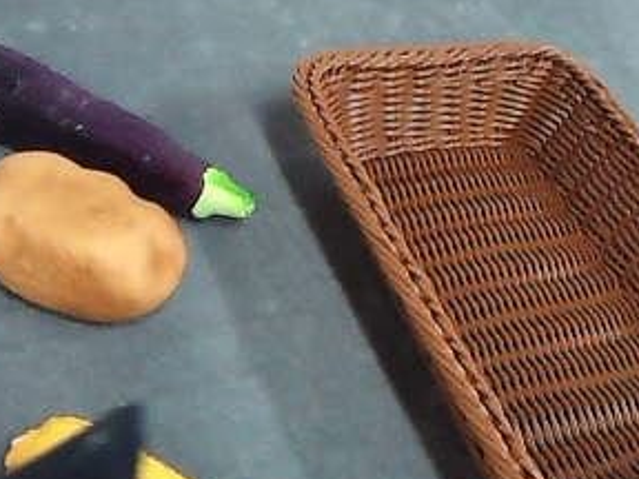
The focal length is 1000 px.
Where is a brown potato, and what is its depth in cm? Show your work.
Location: (92, 251)
Endpoints: (48, 306), (99, 171)
Apparent size = sqrt((99 - 48)^2 + (306 - 171)^2) = 144 px
Real size: about 6.1 cm
Distance from the camera = focal length * real size / apparent size = 1000 * 6.1 / 144 = 42.4 cm
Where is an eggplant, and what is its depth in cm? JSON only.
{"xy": [23, 105], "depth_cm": 48.8}
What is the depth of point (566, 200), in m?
0.600
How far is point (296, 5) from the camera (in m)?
0.677
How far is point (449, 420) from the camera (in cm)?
47.5
